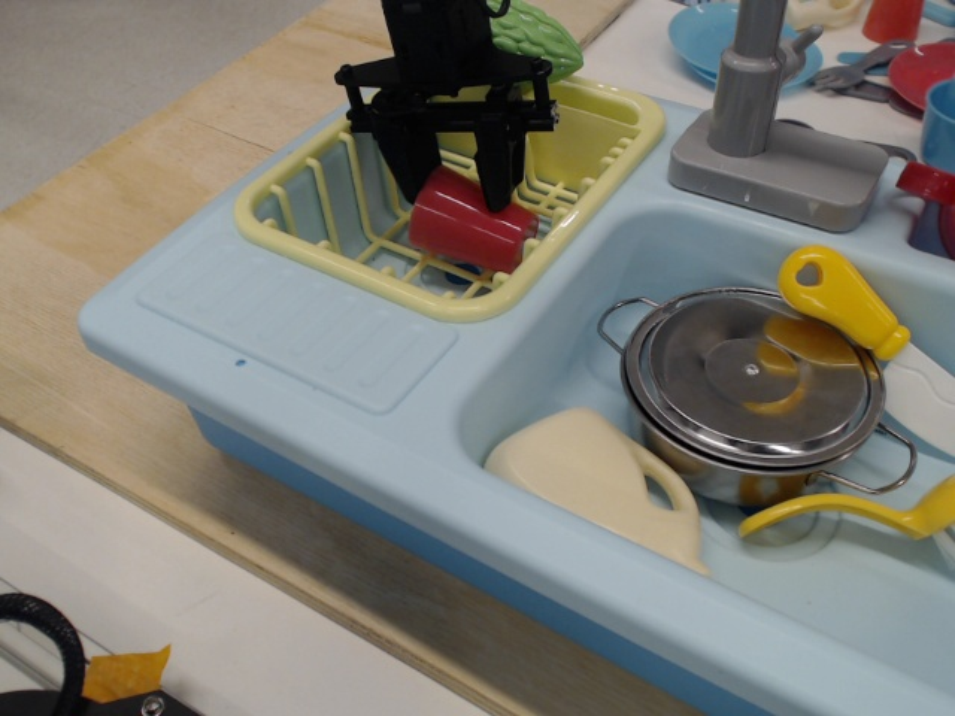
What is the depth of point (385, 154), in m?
0.422
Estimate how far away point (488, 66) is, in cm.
39.2
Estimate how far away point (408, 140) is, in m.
0.422
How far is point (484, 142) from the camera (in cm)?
39.9
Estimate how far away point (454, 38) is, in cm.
37.8
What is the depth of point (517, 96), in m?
0.401
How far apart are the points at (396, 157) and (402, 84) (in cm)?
3.7
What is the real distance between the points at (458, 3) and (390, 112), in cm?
5.8
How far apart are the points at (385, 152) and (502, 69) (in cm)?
6.9
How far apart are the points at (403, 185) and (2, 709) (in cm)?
27.0
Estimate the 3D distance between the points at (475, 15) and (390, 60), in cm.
4.5
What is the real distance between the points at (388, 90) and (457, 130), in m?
0.038
